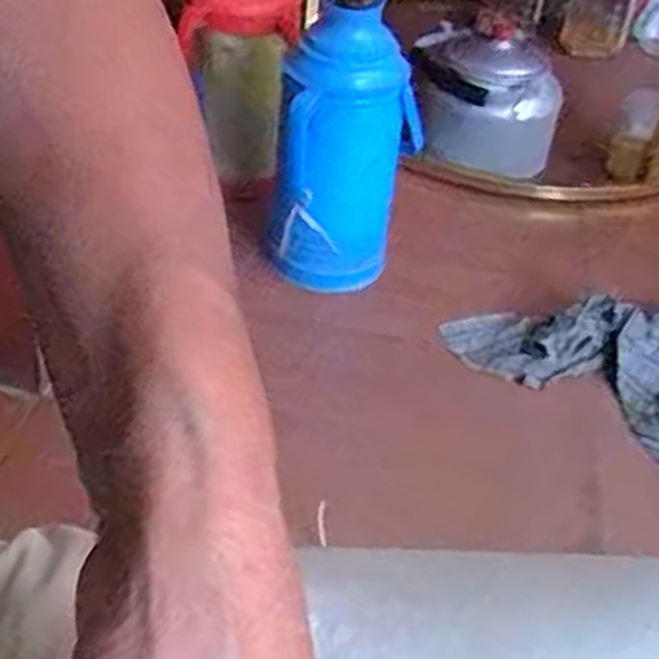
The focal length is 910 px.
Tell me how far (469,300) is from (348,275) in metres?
0.195

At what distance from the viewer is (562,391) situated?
1.093m

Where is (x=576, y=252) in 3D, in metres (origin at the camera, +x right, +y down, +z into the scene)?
(0.338, -0.110, 1.289)

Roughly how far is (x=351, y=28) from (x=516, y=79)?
40.8cm

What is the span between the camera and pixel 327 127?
1040 mm

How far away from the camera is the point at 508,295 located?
1257 mm

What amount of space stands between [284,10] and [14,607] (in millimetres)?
960

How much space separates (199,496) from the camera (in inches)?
8.34

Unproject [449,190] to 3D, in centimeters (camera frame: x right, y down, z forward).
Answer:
(18.2, -21.4, 139.7)

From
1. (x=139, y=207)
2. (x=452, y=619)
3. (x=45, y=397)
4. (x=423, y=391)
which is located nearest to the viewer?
(x=139, y=207)

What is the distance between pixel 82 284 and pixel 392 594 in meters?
0.154

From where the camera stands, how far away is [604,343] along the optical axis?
1.110m

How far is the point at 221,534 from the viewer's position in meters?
0.212

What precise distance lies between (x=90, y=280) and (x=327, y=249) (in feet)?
2.869

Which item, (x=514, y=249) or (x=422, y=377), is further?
(x=514, y=249)

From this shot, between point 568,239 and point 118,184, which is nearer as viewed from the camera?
point 118,184

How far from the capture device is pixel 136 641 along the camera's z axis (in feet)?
0.661

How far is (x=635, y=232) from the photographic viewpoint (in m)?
1.351

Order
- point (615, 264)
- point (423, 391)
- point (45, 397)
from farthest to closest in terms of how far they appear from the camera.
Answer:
point (615, 264) > point (423, 391) > point (45, 397)

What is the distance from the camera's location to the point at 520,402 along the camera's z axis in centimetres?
110.1

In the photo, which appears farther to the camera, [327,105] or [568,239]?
[568,239]

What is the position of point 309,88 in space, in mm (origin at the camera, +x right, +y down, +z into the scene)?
(-22, -270, 1000)

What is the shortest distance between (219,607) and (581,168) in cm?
147.2
